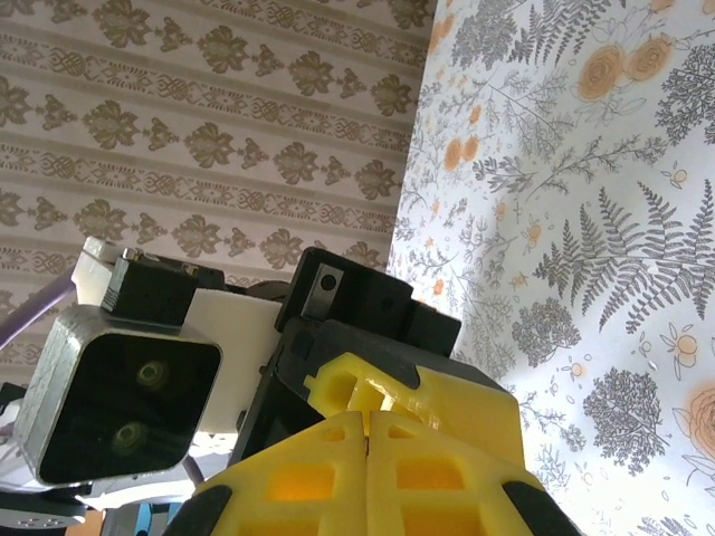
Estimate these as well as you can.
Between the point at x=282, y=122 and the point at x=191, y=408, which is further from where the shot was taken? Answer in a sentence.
Of the point at x=191, y=408 and the point at x=282, y=122, the one with the larger depth is the point at x=282, y=122.
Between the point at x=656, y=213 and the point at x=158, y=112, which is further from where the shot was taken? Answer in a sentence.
Of the point at x=158, y=112 and the point at x=656, y=213, the one with the larger depth is the point at x=158, y=112.
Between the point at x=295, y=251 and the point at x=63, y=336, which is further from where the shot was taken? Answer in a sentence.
Of the point at x=63, y=336 and the point at x=295, y=251, the one with the larger depth is the point at x=295, y=251.
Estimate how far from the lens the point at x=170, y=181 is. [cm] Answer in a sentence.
From the lens, the point at x=170, y=181 is about 65.7 centimetres away.
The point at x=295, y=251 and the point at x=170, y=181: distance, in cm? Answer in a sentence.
Between the point at x=295, y=251 and the point at x=170, y=181, the distance is 21.9 centimetres.
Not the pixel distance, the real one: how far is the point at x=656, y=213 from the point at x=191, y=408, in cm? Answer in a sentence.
Measured in 3D, the distance from the point at x=656, y=213 to the point at x=191, y=408 is 28.5 centimetres.
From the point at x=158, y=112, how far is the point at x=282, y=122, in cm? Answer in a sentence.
The segment joining the point at x=158, y=112 and the point at x=282, y=122 has a length of 18.1 centimetres.
